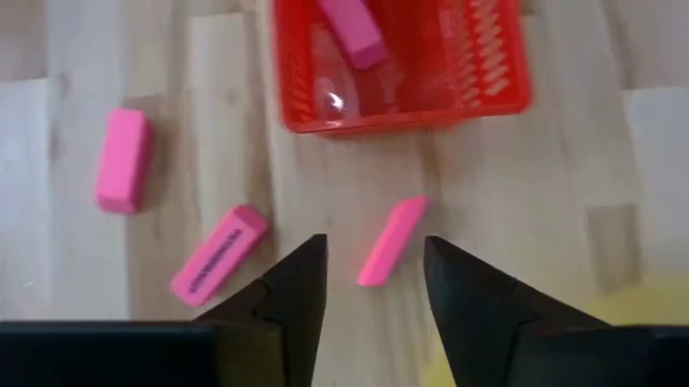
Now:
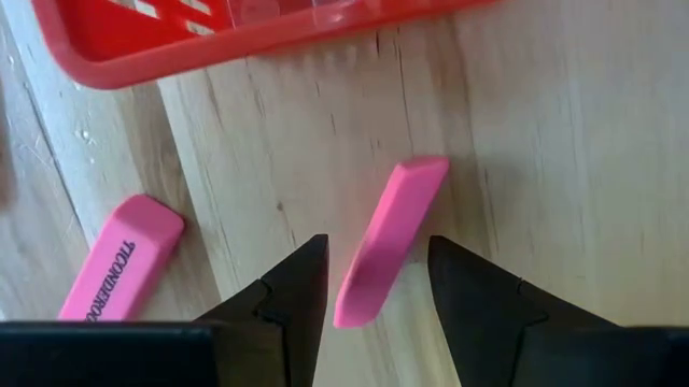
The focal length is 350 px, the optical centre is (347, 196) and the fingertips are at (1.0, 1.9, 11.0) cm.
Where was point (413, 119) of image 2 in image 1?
[408, 178]
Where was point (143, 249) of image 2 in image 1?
[246, 235]
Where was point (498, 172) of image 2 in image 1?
[452, 209]
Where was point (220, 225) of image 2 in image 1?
[289, 228]
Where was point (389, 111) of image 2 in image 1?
[395, 172]
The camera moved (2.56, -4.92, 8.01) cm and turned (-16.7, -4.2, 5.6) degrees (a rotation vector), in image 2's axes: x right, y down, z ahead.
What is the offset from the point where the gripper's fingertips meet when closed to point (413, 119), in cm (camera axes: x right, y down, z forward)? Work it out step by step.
In image 1: (408, 178)
Lens distortion: small
Without the rotation = (408, 178) rotated by (16.7, 4.2, -5.6) degrees = (432, 62)
Parallax in y = 62 - 119 = -57 px
Pixels from centre = 62 - 196 = -134 px
Depth = (focal length * move down - pixels from centre * move ahead) / parallax = (350 * (-4.92) - (-134) * 8.01) / (-57) = (-1722 - (-1073.34)) / (-57) = -648.66 / (-57) = 11.4 cm
Right of the camera = (x - centre x) * depth / focal length = (413 - 347) * 11.4 / 350 = 2.1 cm
Down from the camera = (y - centre y) * depth / focal length = (119 - 196) * 11.4 / 350 = -2.5 cm
From the fingertips = (right, down, depth) - fingertips = (2.1, -2.5, 11.4) - (1.0, 1.9, 11.0) = (1.1, -4.4, 0.4) cm
Would the fingertips close on that exact spot? no
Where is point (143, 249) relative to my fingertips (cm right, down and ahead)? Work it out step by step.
In image 1: (246, 235)
Lens distortion: small
Without the rotation = (246, 235) rotated by (16.7, 4.2, -5.6) degrees = (272, 141)
Parallax in x = 272 - 143 = 129 px
Pixels from centre = 272 - 347 = -75 px
Depth = (focal length * move right - pixels from centre * move ahead) / parallax = (350 * 2.56 - (-75) * 8.01) / 129 = (896 - (-600.75)) / 129 = 1496.75 / 129 = 11.6 cm
Right of the camera = (x - centre x) * depth / focal length = (143 - 347) * 11.6 / 350 = -6.8 cm
Down from the camera = (y - centre y) * depth / focal length = (249 - 196) * 11.6 / 350 = 1.8 cm
From the fingertips = (right, down, depth) - fingertips = (-6.8, 1.8, 11.6) - (1.0, 1.9, 11.0) = (-7.8, -0.1, 0.6) cm
Would the fingertips close on that exact spot? no
